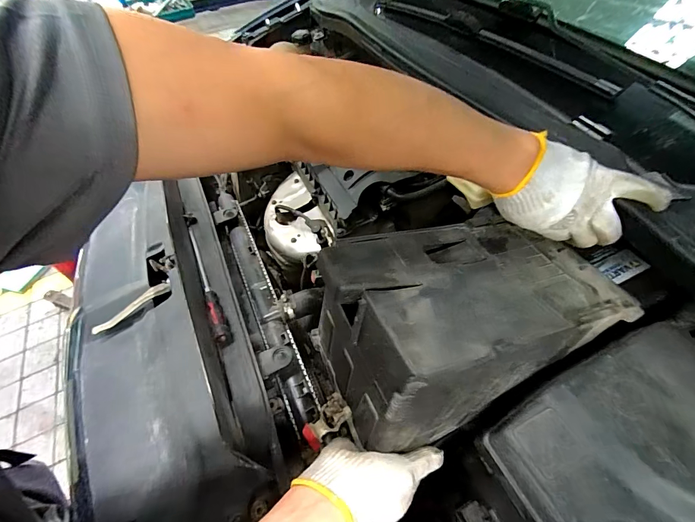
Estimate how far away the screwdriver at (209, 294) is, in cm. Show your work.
Edges: (190, 226), (226, 346)
Actual size parallel to the image plane ≈ 21.1 cm
Size in the image = √((226 - 190)² + (346 - 226)²) = 125 px
Focal length ≈ 340 px
Depth = focal length × actual size / size in the image = 340 × 21.1 / 125 = 57.4 cm
